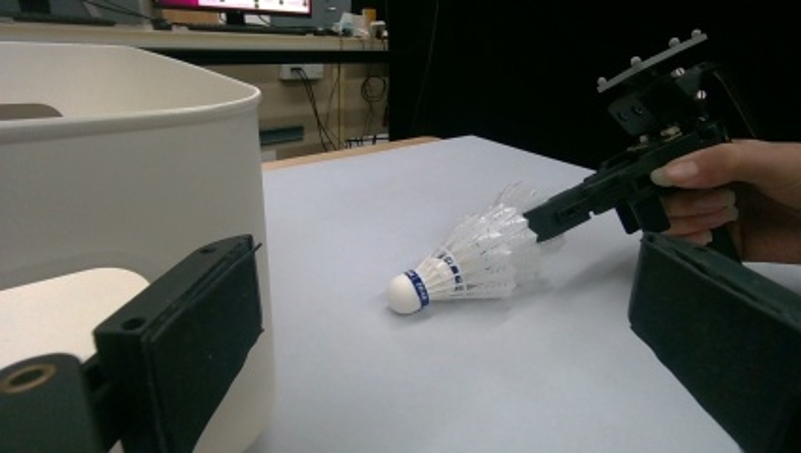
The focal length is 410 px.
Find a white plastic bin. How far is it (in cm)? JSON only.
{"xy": [131, 172], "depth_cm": 9.8}
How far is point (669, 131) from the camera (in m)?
0.271
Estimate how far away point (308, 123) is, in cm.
168.4
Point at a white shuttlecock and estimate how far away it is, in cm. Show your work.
Position in the image: (484, 261)
Endpoints: (451, 231), (499, 297)
Apparent span = √((499 − 451)² + (297 − 231)²) = 82 px
Actual span ≈ 5.5 cm
Depth = focal length × actual span ÷ apparent span = 410 × 5.5 ÷ 82 = 27.5 cm
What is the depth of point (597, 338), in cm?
25.9
